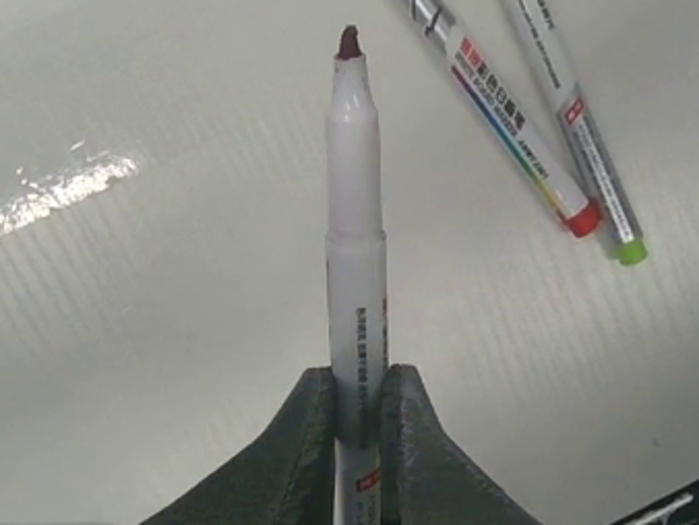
Query: Which one's further back, the spot at <569, 451> or the spot at <344, 249>?
Result: The spot at <569, 451> is more distant.
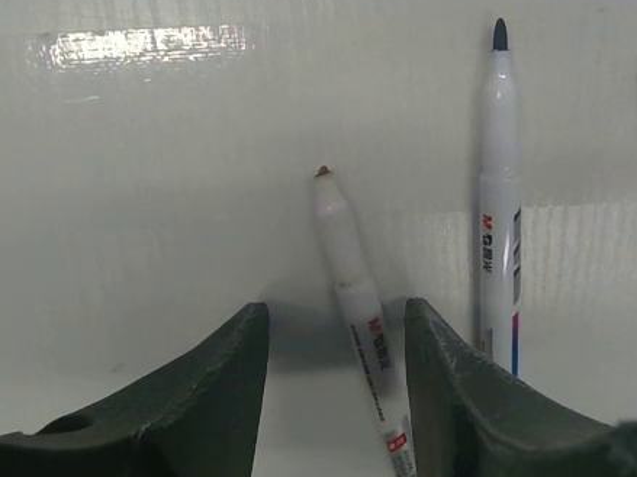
Query: Which one's further back, the spot at <433, 476> or the spot at <113, 150>?
Result: The spot at <113, 150> is more distant.
